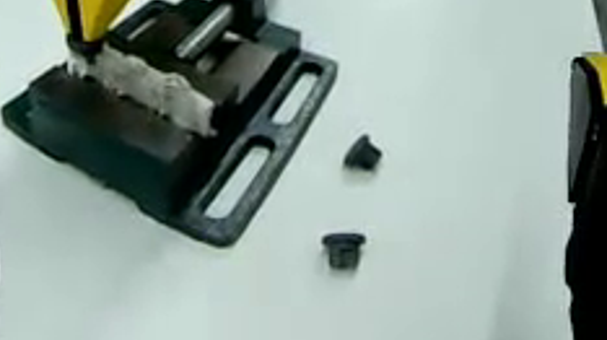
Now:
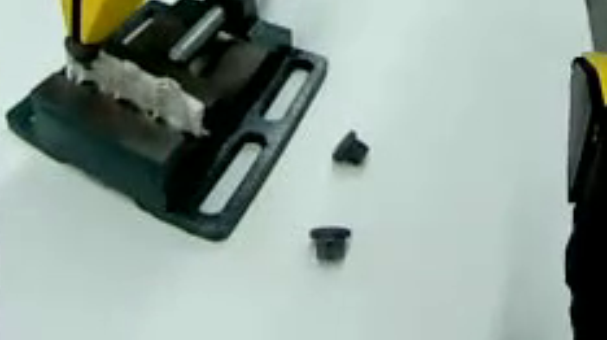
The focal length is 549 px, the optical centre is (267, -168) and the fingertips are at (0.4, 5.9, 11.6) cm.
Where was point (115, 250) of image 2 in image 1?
[118, 251]
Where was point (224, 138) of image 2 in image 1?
[231, 140]
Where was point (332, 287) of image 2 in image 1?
[341, 293]
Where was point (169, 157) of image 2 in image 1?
[175, 157]
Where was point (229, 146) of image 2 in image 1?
[237, 148]
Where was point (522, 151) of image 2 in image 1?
[527, 158]
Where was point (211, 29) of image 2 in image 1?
[218, 29]
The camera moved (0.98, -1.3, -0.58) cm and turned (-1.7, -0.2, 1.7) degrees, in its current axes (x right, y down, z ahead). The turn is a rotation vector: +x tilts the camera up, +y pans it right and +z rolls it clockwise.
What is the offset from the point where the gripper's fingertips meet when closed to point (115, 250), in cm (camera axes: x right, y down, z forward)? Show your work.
Match in image 1: (118, 251)
Lens distortion: too large to triangulate
Depth ≈ 18.6 cm
Right of the camera ≈ -6.8 cm
Down from the camera ≈ 18.8 cm
Offset = (right, down, depth) − fingertips = (-6.8, 18.8, 18.6) − (0.4, 5.9, 11.6) = (-7.2, 12.9, 7.0) cm
Between the fingers? no
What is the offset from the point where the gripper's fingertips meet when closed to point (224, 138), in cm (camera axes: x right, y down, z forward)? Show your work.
Match in image 1: (231, 140)
Lens distortion: too large to triangulate
Depth ≈ 25.4 cm
Right of the camera ≈ -2.3 cm
Down from the camera ≈ 16.0 cm
Offset = (right, down, depth) − fingertips = (-2.3, 16.0, 25.4) − (0.4, 5.9, 11.6) = (-2.7, 10.1, 13.8) cm
Between the fingers? no
